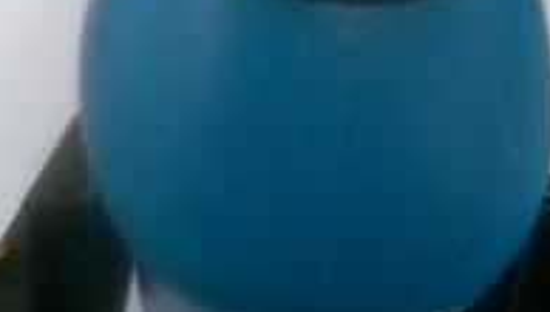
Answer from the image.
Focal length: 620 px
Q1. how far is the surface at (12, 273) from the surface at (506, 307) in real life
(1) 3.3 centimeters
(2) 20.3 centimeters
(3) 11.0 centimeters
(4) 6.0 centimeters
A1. (4)

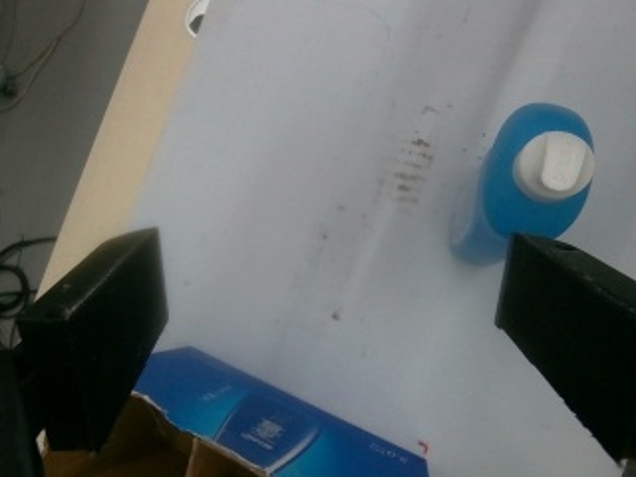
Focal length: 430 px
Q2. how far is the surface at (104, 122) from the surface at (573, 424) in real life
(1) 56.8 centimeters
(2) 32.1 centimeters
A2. (1)

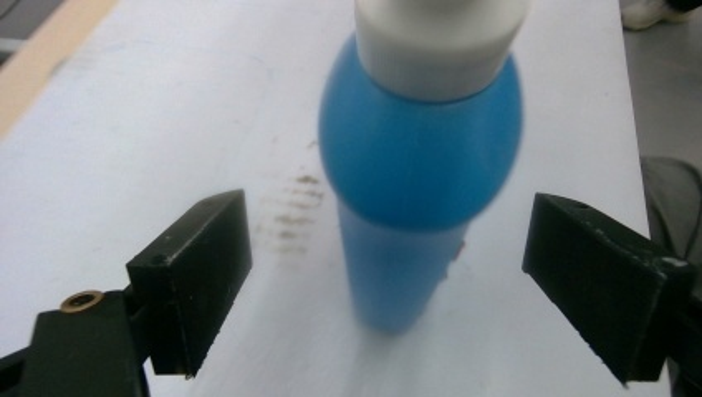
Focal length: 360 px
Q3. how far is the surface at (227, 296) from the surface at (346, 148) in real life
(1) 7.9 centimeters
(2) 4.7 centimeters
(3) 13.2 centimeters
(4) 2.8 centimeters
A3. (2)

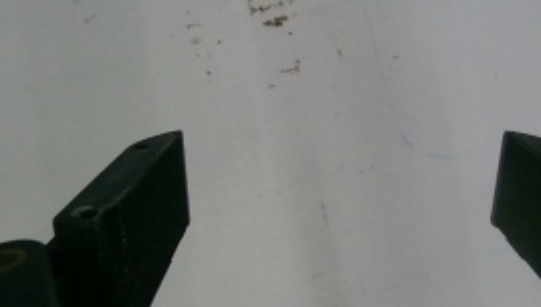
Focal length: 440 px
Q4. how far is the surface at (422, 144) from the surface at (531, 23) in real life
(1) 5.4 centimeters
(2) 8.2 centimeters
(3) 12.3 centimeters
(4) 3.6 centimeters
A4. (3)

